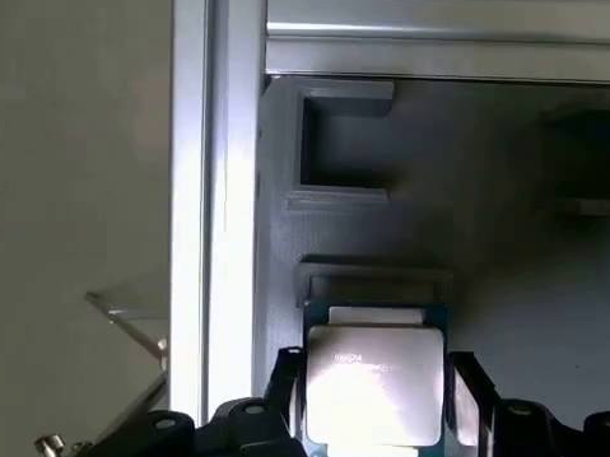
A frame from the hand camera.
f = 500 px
Question: Checking: how far is the grey plastic fixture @ <535, 285> from my camera right now?
Answer: 18.6 cm

Question: Under 20 cm from the camera, the small flat silver-grey square cpu @ <376, 391>? (yes/no)
Answer: Yes

Question: How long would a straight line from the grey plastic fixture @ <535, 285> to point <157, 196> be?
Answer: 92.4 cm

Question: Is it point <157, 196> or point <410, 12> that's farther from the camera?
Answer: Point <157, 196>

Question: What's the distance to point <24, 284> from the camera position?
Answer: 105.8 cm

Question: Of point <285, 65> and point <329, 447>, which is a longer way from the camera?
Answer: Point <285, 65>

